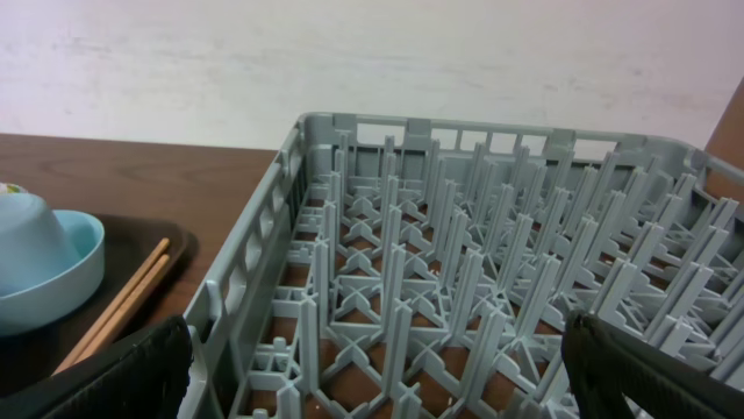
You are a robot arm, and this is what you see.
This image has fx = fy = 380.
Is the light-blue cup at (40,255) at a distance of at most 0.2 m from the gripper's fingertips, in a straight line? Return a boolean.
Answer: false
Is the brown serving tray at (35,350) within the 0.5 m mark from the gripper's fingertips when measured in a straight line? Return a boolean.
Answer: true
